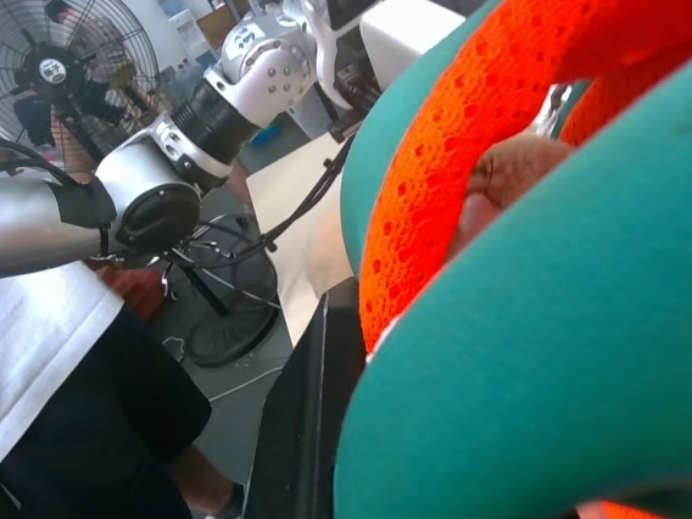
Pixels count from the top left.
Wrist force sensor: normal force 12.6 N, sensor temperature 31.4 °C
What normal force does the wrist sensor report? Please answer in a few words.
12.6 N

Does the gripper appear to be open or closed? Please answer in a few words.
Partly open

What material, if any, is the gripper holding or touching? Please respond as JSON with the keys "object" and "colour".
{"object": "mesh material", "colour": "orange"}

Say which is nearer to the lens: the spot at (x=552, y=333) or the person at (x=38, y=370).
The spot at (x=552, y=333).

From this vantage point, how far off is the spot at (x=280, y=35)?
312 millimeters.

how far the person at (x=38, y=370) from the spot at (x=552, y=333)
672 millimeters.

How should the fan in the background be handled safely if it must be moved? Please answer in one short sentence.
Switch it off and let the blades stop before moving it by its stand.

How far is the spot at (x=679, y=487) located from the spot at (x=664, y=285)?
35 millimeters.

